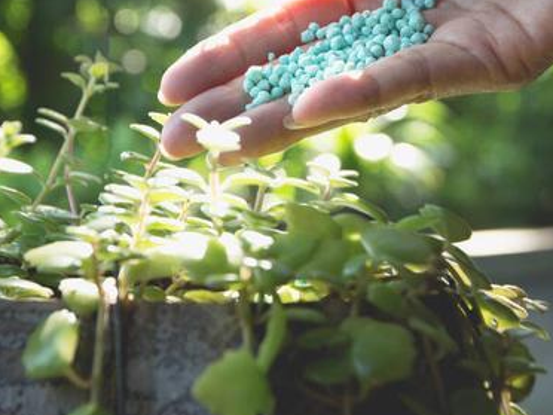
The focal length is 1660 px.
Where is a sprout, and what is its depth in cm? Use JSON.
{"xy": [217, 133], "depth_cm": 60.1}
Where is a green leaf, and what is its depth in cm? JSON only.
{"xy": [11, 289], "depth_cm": 61.4}
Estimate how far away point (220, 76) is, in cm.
91.1
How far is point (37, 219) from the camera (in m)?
0.64
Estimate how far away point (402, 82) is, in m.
0.80
